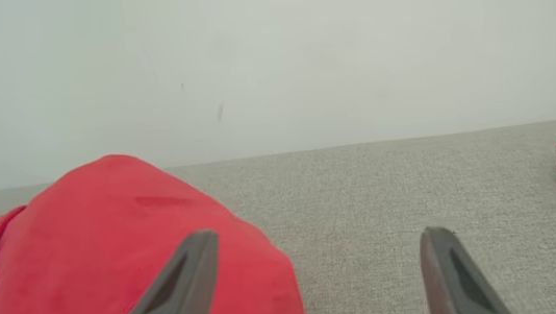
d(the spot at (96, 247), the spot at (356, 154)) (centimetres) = 26.0
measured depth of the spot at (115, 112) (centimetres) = 61.4
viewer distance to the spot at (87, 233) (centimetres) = 20.2
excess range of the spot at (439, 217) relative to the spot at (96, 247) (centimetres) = 9.9
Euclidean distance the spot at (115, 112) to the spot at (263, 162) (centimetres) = 24.9
